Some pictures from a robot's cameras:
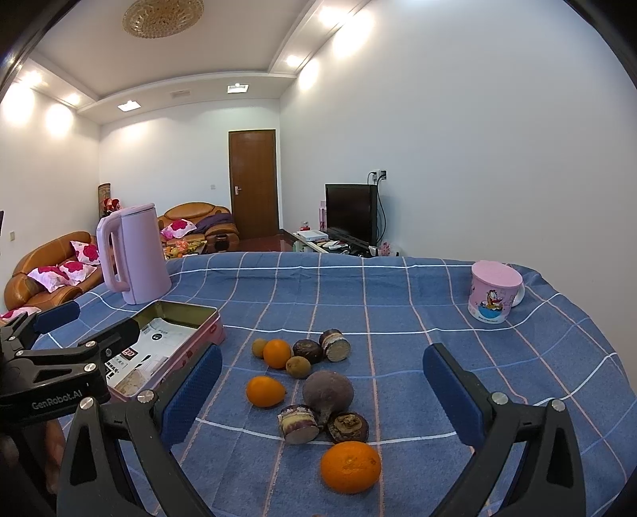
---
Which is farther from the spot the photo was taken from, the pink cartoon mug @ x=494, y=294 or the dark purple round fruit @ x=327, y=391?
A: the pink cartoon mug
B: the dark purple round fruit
A
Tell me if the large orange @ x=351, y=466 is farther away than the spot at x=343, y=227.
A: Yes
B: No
B
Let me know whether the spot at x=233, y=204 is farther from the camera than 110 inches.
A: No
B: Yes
B
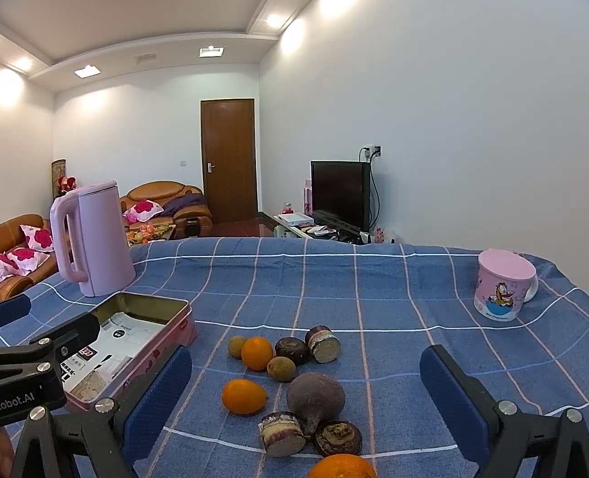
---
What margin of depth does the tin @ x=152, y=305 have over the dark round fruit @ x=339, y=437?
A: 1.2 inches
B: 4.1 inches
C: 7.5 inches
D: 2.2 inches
C
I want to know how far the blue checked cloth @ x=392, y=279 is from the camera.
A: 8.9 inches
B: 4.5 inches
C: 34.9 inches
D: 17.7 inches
D
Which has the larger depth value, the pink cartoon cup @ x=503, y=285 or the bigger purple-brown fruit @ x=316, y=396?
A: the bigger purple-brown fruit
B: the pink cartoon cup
B
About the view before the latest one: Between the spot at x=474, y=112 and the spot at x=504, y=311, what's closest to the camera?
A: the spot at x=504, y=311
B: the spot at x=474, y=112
A
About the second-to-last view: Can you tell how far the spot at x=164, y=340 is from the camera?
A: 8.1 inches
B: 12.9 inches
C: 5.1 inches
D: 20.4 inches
B
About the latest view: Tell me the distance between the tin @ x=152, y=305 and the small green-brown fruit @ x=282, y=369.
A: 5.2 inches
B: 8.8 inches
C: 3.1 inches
B
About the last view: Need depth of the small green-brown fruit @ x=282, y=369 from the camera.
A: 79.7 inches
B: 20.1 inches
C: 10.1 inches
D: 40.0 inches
C
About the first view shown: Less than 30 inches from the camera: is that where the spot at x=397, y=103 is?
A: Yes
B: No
B
